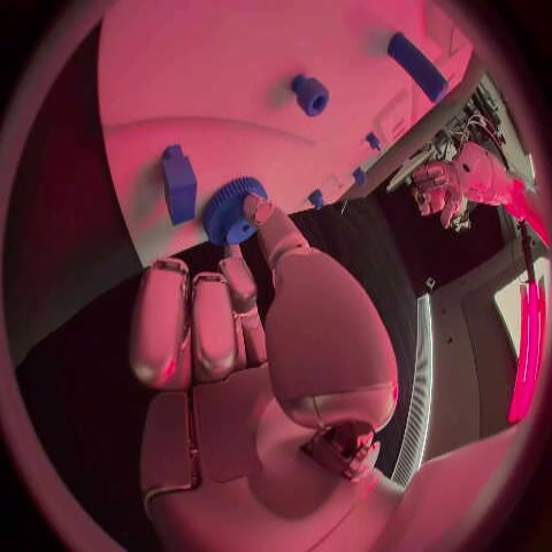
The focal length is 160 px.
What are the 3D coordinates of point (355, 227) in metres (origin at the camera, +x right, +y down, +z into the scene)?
(0.794, -0.369, 1.310)

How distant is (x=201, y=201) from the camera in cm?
10.5

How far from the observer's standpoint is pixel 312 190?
0.211 m

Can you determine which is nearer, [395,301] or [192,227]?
[192,227]

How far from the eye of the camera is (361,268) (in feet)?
3.619

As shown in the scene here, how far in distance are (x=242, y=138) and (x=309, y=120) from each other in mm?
48

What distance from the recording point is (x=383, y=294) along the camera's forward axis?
4.007ft

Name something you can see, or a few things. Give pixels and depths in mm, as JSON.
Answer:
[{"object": "blue block", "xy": [178, 183], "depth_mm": 54}, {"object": "gear", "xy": [235, 209], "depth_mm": 114}]

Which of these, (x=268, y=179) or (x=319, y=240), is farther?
(x=319, y=240)

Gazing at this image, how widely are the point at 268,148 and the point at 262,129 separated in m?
0.020

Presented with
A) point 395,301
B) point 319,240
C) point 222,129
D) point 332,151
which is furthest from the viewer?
point 395,301

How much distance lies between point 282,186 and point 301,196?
0.062 meters

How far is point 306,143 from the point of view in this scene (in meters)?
0.108

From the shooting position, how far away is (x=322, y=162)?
0.507ft

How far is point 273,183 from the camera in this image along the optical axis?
0.141m

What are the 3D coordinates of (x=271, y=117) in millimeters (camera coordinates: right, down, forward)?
(0, -68, 67)

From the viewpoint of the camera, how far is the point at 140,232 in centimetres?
8.4

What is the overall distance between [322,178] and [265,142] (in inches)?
5.39
